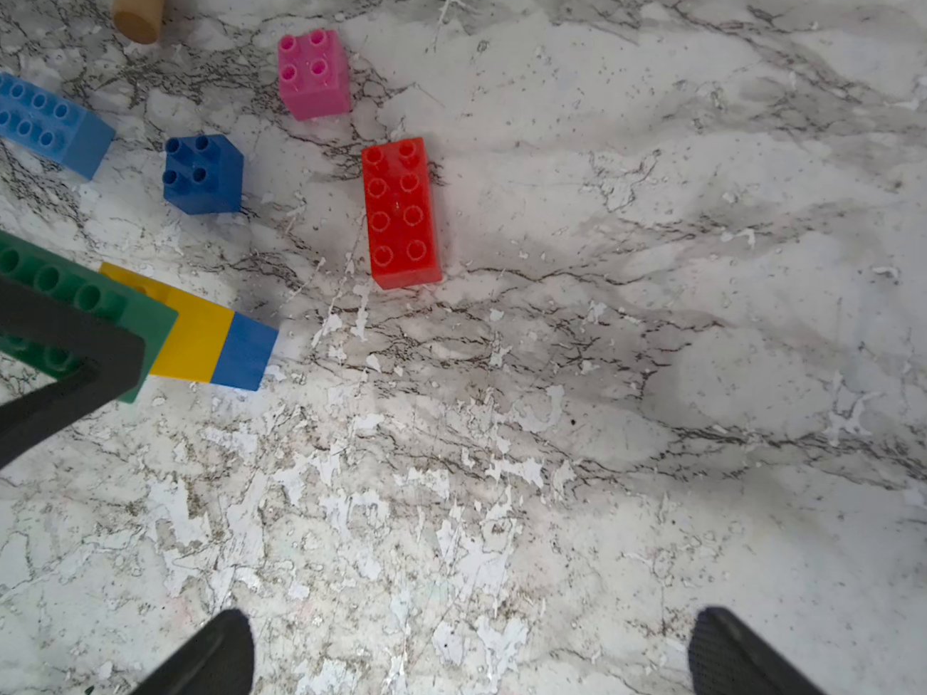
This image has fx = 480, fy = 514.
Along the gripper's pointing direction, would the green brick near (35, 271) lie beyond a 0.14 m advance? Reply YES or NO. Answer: NO
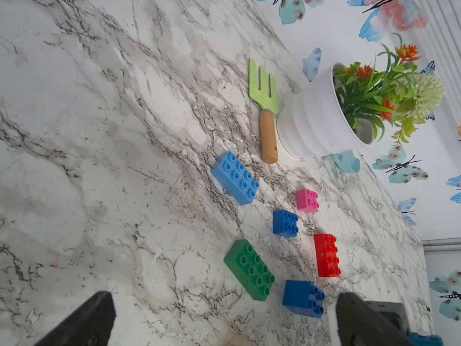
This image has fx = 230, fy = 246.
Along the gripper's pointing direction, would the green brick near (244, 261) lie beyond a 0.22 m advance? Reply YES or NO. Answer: NO
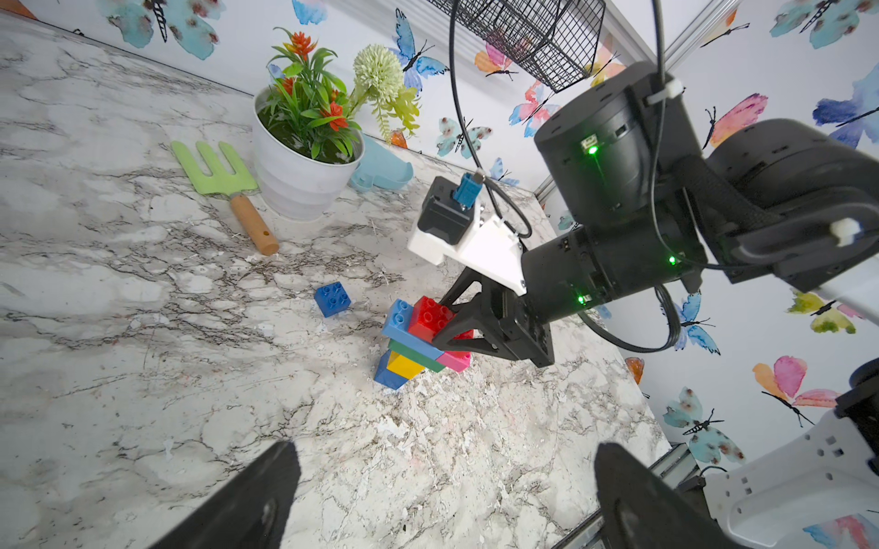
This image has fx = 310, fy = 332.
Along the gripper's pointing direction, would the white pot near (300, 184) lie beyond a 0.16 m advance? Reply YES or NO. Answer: YES
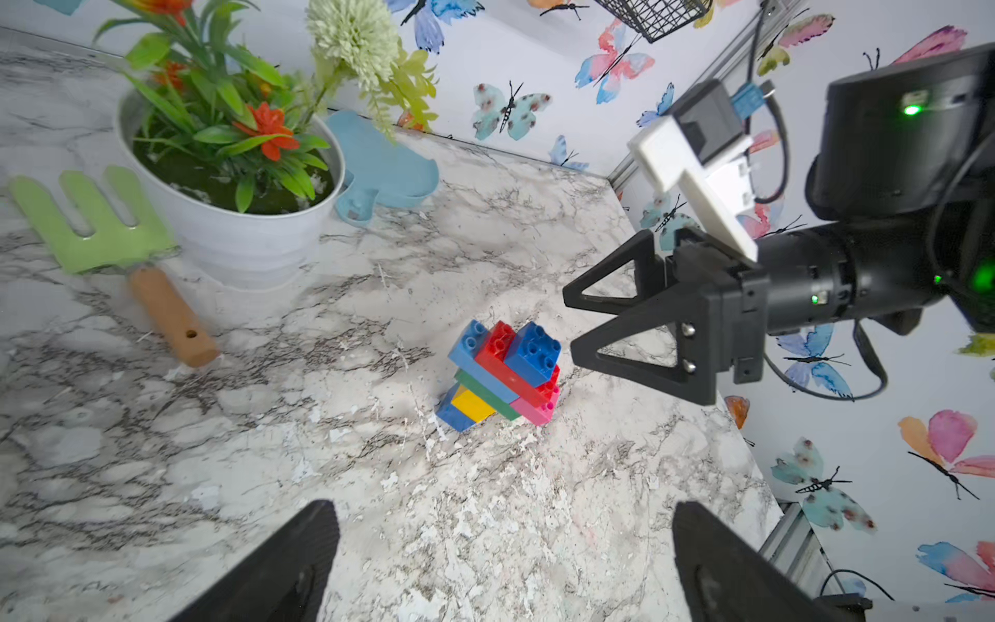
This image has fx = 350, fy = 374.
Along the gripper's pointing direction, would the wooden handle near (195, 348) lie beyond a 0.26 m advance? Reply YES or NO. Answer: NO
